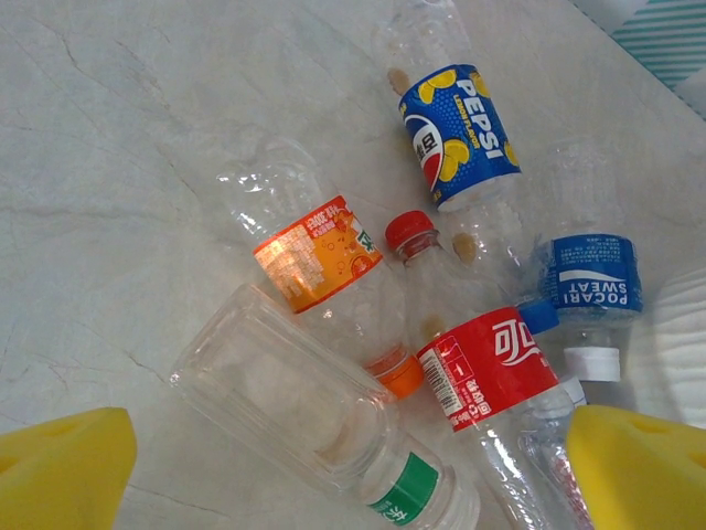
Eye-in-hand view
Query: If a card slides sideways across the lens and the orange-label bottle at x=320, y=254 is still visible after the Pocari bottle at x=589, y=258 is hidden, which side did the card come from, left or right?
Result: right
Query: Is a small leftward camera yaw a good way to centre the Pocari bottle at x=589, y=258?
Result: no
